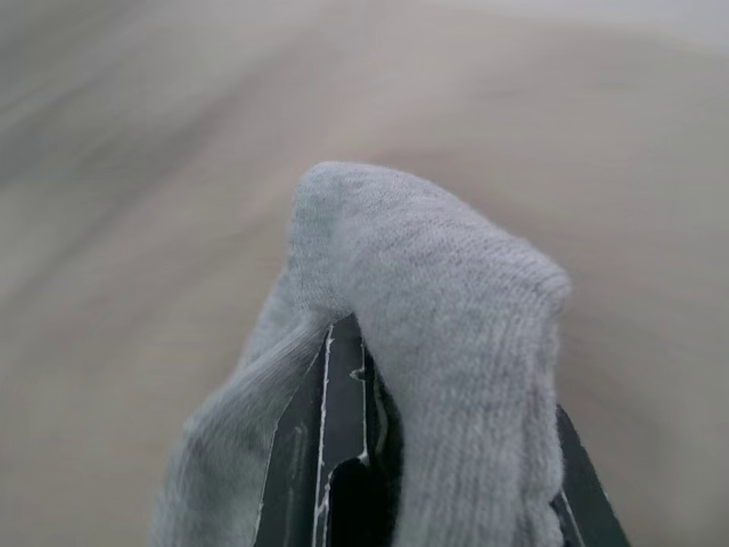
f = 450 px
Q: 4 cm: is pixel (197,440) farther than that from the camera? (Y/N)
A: Y.
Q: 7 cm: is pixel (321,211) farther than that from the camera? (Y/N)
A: Y.
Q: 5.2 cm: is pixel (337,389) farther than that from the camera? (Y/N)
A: Y.
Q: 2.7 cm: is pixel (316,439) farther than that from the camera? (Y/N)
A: Y.
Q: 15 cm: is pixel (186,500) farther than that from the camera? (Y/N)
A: N.
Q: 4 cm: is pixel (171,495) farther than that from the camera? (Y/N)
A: Y.
